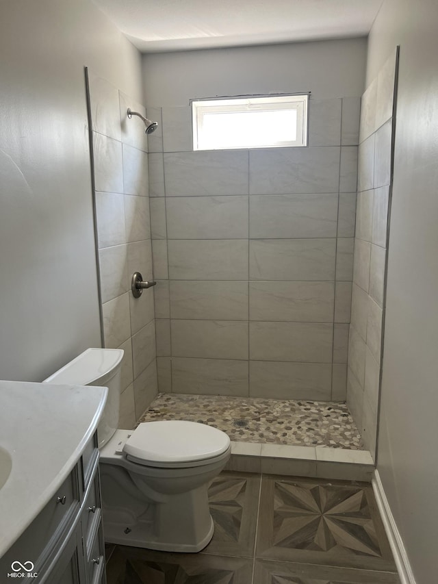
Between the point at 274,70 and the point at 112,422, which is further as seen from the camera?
the point at 274,70

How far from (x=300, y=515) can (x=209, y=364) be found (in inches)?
51.4

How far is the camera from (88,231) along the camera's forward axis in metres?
2.13

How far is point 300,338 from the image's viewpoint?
3049 mm

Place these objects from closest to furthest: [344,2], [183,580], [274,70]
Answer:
[183,580] < [344,2] < [274,70]

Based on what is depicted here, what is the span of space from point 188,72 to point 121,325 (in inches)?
66.0

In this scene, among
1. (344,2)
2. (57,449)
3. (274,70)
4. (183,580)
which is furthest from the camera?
(274,70)

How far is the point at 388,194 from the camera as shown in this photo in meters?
2.03

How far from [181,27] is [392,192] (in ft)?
4.92

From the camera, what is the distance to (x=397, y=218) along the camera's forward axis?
1898mm

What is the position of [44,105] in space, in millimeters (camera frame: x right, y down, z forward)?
(-685, -735, 1735)

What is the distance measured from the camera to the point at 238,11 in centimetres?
227

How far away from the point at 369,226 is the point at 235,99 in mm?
1217

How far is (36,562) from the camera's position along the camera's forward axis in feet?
2.92

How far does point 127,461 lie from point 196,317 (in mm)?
1445

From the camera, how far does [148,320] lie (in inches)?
119

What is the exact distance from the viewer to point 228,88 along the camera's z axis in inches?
111

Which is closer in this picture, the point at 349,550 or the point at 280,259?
the point at 349,550

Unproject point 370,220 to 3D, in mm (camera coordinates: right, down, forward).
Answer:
(831, -394, 2416)

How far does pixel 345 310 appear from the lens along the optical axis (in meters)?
2.96

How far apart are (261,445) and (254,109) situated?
2103 millimetres

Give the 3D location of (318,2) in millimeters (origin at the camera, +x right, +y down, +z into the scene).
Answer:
(494, -1436, 2188)

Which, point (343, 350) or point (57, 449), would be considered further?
point (343, 350)
